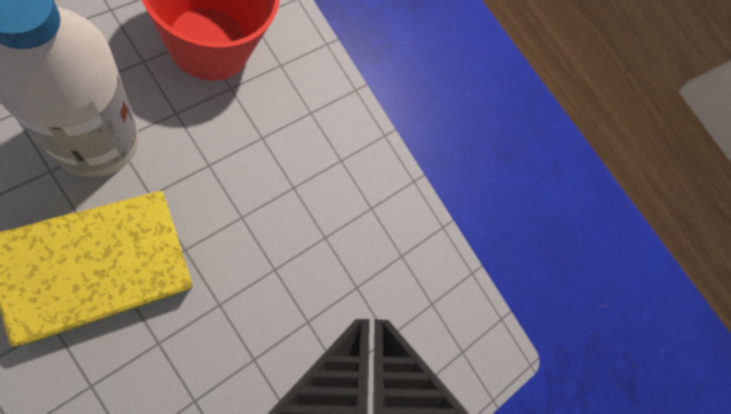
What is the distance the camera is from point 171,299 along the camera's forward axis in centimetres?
35.1

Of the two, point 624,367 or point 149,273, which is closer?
point 149,273

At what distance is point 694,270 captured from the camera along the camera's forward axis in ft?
5.113

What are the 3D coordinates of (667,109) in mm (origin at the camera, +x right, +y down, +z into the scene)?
(1020, -327, 1669)

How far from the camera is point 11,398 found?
311mm

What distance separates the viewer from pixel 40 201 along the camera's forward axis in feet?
1.109

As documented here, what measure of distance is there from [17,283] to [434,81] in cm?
35.8

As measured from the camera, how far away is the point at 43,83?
0.755 feet

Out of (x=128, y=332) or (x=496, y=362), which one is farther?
(x=496, y=362)

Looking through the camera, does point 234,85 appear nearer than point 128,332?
No

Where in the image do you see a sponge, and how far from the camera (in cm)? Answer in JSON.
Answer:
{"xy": [89, 266], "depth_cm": 31.4}

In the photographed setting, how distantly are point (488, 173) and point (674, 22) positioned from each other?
1.762 m

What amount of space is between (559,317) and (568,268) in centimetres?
4.7

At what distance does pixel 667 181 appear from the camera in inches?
63.05

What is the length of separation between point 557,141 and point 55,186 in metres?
0.434

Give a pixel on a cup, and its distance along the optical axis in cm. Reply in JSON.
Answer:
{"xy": [211, 28], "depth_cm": 39.7}

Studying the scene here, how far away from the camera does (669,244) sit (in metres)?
1.548

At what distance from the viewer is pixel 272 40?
41.6 centimetres

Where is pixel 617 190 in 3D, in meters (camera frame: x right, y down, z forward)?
(0.256, -0.017, 0.501)

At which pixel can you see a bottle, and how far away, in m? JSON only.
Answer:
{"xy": [65, 87], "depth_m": 0.237}
